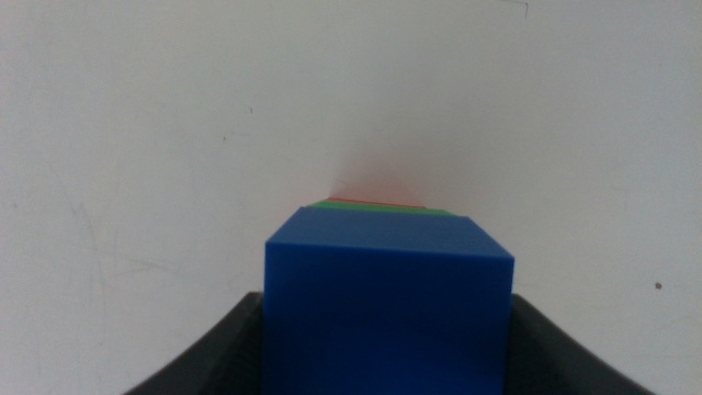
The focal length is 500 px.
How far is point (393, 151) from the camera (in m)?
0.23
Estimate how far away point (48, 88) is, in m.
0.23
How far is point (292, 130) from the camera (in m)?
0.23
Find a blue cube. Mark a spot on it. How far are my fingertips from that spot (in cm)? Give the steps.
Where the fingertips would meet: at (378, 328), depth ≈ 11.9 cm
Blue cube: at (388, 284), depth ≈ 10.6 cm
Forward = object depth - fingertip depth = 10.6 - 11.9 = -1.3 cm
Right of the fingertips ≈ 0.1 cm
Down from the fingertips ≈ -1.3 cm
Straight-line distance = sqrt(forward^2 + right^2 + down^2) = sqrt((-1.3)^2 + 0.1^2 + (-1.3)^2) = 1.8 cm
